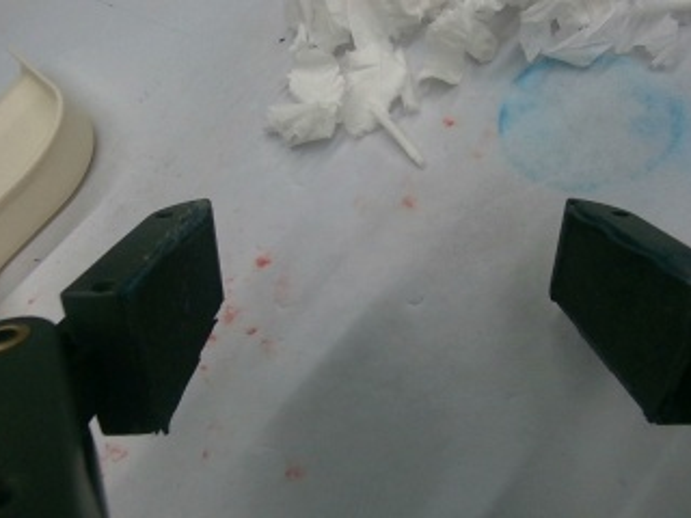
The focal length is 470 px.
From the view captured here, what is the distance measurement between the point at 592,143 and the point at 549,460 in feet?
0.26

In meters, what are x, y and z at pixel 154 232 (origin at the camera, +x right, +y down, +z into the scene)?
(-0.036, -0.005, 0.089)

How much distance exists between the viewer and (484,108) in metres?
0.14

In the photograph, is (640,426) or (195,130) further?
(195,130)

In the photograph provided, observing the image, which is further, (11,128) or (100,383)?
(11,128)

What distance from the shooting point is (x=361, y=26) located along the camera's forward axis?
0.17 metres

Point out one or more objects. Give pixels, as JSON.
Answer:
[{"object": "faint blue ring", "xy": [590, 119]}]

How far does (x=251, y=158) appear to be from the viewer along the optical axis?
15.9cm

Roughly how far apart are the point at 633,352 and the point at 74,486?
8.1 centimetres

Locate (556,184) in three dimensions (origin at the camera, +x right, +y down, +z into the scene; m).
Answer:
(0.054, -0.019, 0.119)

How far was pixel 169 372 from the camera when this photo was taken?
8.2 centimetres

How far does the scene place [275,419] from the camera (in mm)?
116

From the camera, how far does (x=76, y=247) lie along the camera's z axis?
0.552 feet

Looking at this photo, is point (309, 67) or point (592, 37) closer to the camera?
point (592, 37)

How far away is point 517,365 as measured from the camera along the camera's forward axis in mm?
103

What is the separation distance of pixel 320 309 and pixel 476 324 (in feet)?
0.13

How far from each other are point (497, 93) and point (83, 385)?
0.416 feet

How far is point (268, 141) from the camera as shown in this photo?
0.16 metres
